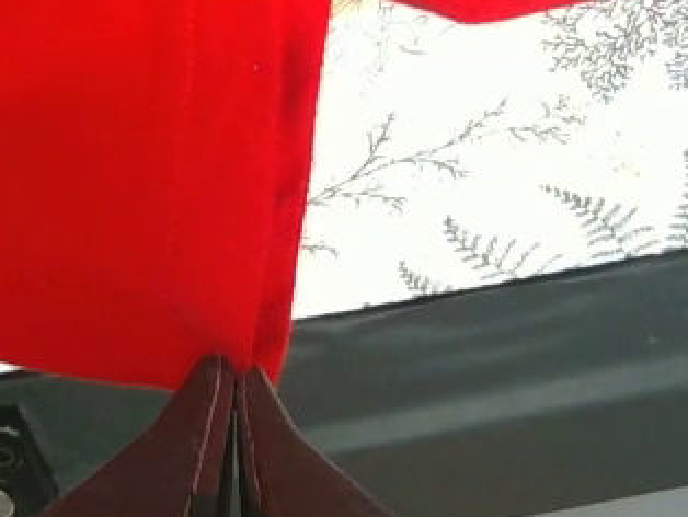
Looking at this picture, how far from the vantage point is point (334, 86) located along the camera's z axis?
0.750 ft

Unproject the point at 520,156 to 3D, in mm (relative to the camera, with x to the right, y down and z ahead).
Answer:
(50, -29, 254)

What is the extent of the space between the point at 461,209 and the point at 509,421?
9.9cm

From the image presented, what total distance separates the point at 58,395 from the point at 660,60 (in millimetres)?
207

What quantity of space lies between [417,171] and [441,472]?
5.28 inches

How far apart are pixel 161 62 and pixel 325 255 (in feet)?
0.267

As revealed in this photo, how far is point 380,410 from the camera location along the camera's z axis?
12.02 inches

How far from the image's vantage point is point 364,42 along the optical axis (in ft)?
0.732

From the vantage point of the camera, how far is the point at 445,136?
245 mm

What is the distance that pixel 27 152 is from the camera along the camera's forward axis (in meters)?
0.213

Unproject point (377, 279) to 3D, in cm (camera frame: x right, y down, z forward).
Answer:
(1.0, 0.7, 27.0)

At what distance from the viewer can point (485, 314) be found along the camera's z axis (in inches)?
11.33

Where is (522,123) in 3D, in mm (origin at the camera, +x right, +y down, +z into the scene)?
(49, -37, 247)

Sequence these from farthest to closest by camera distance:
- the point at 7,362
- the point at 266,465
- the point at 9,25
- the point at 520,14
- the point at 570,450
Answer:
the point at 570,450
the point at 7,362
the point at 520,14
the point at 9,25
the point at 266,465

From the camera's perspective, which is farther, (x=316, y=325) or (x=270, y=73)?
(x=316, y=325)

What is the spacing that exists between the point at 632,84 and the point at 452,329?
0.305 ft

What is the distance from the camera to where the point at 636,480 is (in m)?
0.356

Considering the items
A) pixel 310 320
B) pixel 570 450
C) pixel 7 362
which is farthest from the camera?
pixel 570 450

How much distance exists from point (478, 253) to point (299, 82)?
8.7 centimetres

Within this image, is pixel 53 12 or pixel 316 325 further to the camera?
pixel 316 325

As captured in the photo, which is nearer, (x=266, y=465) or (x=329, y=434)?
(x=266, y=465)

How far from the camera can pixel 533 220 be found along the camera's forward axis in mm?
268

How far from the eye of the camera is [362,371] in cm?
29.2
